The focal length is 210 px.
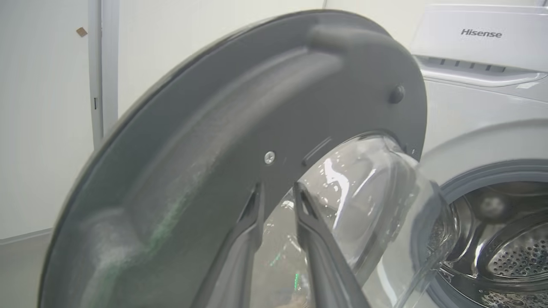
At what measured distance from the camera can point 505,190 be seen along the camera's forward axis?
0.522 m

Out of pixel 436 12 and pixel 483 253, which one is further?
pixel 483 253

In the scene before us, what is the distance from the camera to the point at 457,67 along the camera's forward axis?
337 millimetres

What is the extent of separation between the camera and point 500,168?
1.032 feet

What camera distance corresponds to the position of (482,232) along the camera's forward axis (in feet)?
1.880

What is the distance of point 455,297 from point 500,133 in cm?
30.9

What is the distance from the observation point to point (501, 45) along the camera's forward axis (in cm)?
29.6

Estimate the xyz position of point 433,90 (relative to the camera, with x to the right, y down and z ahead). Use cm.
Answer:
(28.0, -12.7, 35.6)

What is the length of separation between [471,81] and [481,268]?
595 millimetres

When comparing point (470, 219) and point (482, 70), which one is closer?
point (482, 70)

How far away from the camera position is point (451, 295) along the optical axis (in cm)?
38.0

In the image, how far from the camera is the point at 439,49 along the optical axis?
1.145 ft

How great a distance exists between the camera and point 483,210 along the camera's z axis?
0.564 m

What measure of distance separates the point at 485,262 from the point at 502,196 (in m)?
0.205

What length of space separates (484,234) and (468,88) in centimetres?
49.6

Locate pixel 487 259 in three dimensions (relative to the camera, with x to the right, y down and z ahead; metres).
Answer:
(0.623, 0.276, 0.572)

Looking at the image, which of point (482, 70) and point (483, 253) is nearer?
point (482, 70)

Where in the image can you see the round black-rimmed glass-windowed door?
(214, 128)
